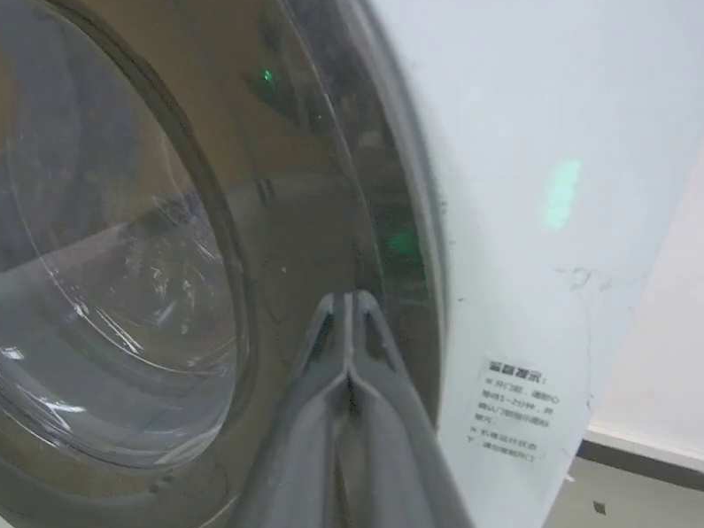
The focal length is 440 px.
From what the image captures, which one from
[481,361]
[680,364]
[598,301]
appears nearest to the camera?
[598,301]

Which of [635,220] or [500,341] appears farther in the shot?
[500,341]

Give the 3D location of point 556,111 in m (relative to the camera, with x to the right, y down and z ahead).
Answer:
(0.063, -0.047, 0.137)

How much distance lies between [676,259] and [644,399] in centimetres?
24.6

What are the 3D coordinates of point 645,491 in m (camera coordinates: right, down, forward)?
(0.506, 0.391, 0.729)

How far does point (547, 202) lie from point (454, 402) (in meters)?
0.09

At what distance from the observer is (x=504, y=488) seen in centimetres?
19.6

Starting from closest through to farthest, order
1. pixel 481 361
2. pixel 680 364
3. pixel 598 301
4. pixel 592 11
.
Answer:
pixel 592 11 → pixel 598 301 → pixel 481 361 → pixel 680 364

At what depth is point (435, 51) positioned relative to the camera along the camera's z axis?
14.2cm

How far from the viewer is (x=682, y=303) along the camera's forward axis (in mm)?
631

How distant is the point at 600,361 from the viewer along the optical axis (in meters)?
0.16

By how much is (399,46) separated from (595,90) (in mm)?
61

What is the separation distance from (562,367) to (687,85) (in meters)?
0.10

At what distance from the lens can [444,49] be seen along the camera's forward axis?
0.14m

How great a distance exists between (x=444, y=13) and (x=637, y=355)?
0.72 m

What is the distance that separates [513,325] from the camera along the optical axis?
0.17 meters

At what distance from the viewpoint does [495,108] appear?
0.14 metres

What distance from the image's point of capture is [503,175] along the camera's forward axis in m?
0.15

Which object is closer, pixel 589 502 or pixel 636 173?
pixel 636 173

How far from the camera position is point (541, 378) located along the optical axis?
171 mm

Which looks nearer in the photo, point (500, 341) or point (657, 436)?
point (500, 341)

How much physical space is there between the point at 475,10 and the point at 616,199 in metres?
0.07

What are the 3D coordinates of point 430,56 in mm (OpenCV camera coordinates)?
(25, -67, 142)
